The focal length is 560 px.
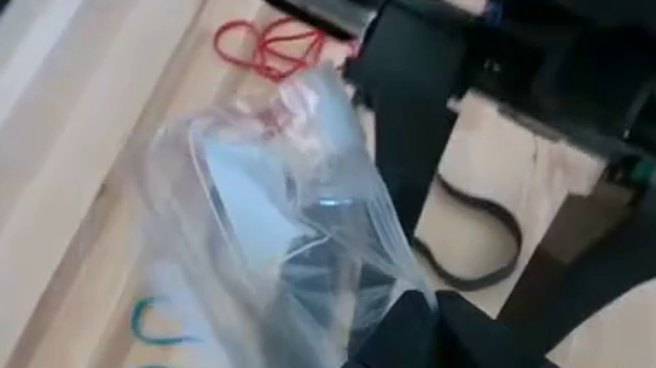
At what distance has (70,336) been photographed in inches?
12.62

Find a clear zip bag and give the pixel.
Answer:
[276,234]

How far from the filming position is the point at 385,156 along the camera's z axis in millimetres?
138

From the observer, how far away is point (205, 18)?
424 mm

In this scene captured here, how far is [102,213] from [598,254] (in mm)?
304

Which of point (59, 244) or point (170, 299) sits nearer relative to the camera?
point (170, 299)

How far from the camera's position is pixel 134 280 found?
332mm

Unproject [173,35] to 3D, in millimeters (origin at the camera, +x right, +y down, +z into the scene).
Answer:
(-109, -106, 420)

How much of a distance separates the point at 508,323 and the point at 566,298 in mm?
17

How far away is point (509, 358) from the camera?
0.07m

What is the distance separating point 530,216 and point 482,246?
0.04 m

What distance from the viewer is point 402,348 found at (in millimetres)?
76

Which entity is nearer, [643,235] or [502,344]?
[502,344]

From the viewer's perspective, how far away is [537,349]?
13.9cm

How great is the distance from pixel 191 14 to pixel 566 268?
36.4 cm

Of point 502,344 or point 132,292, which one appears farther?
point 132,292

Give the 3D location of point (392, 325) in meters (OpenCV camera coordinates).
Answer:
(0.010, 0.022, 0.084)

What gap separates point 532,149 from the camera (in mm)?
340
